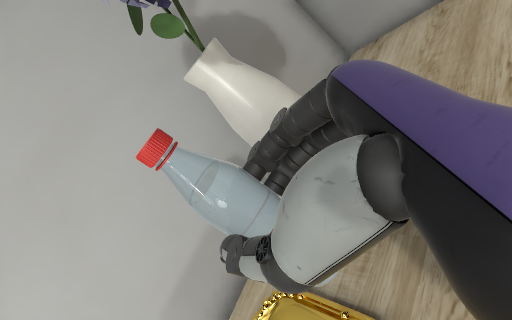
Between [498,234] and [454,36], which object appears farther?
[454,36]

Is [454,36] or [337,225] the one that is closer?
[337,225]

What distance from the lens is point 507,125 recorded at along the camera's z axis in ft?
0.29

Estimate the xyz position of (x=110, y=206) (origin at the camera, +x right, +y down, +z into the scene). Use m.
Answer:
(-0.197, 0.063, 0.400)

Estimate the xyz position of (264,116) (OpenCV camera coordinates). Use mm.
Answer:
(11, -54, 365)

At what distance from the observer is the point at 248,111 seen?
0.36m

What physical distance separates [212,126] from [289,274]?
1.188 ft

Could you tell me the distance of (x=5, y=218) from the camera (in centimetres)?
34.5

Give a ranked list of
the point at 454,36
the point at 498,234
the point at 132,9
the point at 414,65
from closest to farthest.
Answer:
the point at 498,234 < the point at 132,9 < the point at 454,36 < the point at 414,65

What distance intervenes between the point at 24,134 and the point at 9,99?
0.150ft

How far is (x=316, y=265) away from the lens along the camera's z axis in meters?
0.15

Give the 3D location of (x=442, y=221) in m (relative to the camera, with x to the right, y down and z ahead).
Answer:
(0.058, 0.019, 0.091)

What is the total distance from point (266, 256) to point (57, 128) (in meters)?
0.35

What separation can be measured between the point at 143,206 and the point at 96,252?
80mm

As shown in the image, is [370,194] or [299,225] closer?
[370,194]

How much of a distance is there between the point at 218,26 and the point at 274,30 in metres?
0.12

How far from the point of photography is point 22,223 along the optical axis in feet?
1.15

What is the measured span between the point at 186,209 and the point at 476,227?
0.41 metres

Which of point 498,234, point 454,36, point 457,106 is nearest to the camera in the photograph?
point 498,234

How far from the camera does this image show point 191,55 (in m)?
0.49

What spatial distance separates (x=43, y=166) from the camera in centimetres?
36.9

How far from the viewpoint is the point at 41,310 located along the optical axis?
1.146ft

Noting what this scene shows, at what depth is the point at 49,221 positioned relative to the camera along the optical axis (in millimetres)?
365
